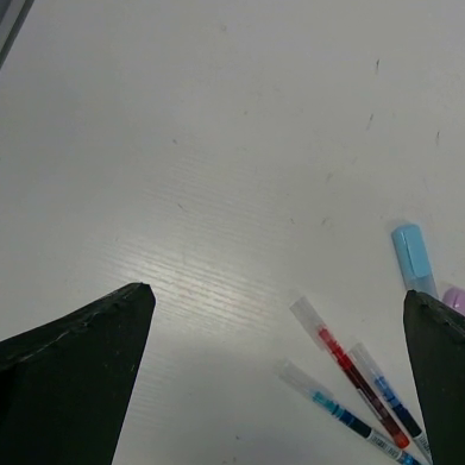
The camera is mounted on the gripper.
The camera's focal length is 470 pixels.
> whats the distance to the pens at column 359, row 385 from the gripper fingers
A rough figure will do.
About 24 centimetres
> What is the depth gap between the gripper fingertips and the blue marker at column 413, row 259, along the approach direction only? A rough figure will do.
About 15 centimetres
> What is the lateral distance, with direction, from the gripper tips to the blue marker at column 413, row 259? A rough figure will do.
10 centimetres right
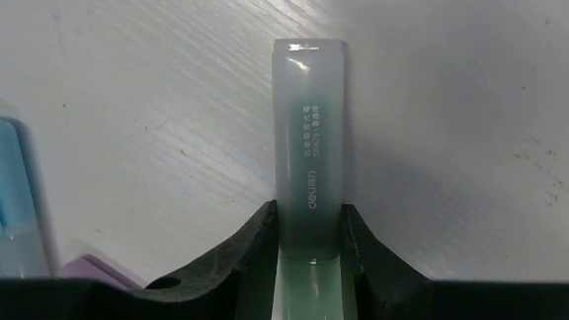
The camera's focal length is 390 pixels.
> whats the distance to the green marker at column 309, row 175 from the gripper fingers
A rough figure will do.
About 2 centimetres
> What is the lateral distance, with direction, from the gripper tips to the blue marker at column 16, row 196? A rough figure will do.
12 centimetres left
